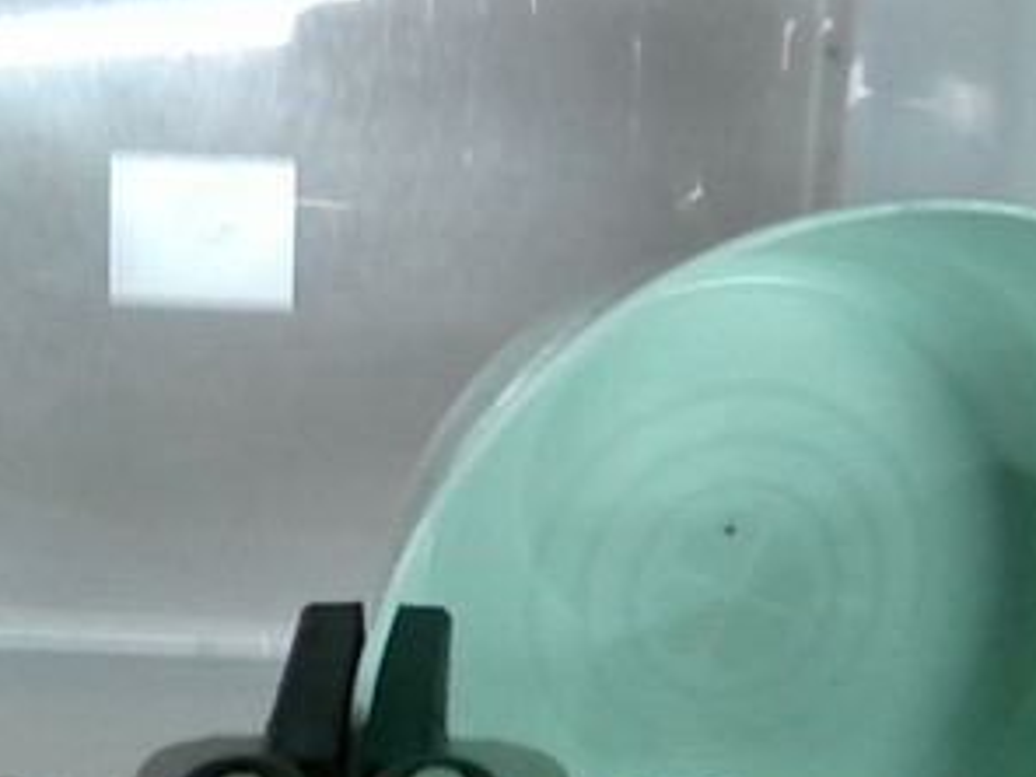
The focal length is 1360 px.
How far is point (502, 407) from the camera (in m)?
0.132
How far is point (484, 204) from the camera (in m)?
0.331
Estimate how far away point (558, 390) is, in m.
0.188
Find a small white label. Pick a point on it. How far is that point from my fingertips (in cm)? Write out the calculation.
Where the fingertips would meet: pixel (370, 737), depth: about 16.4 cm
Small white label: pixel (201, 225), depth: about 33.2 cm
Ahead = object depth - fingertip depth = 33.2 - 16.4 = 16.8 cm
Right of the fingertips: about -5.2 cm
Down from the fingertips: about -6.2 cm
Distance = sqrt(ahead^2 + right^2 + down^2) = sqrt(16.8^2 + (-5.2)^2 + (-6.2)^2) = 18.6 cm
